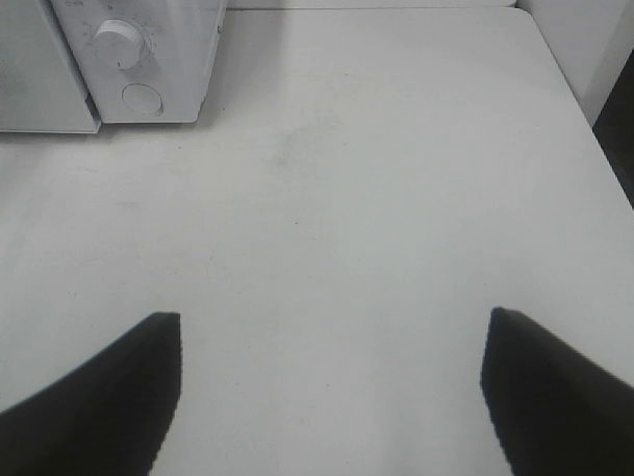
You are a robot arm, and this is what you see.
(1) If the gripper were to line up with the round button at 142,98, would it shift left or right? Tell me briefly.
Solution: To grasp the round button at 142,98, the jaws have to slide left.
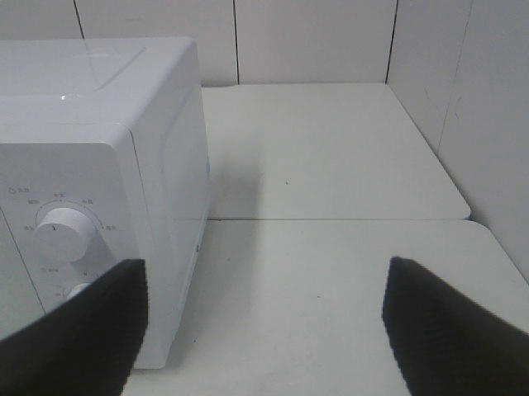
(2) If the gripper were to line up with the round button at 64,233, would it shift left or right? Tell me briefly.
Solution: To grasp the round button at 64,233, the jaws have to slide left.
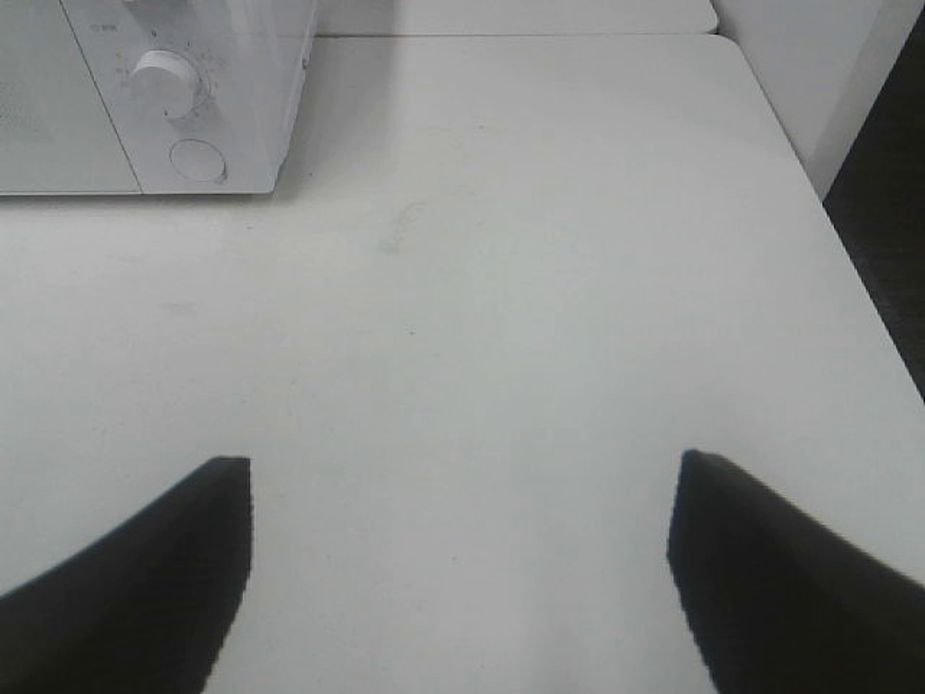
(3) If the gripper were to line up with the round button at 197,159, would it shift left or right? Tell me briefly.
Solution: To grasp the round button at 197,159, the jaws have to slide left.
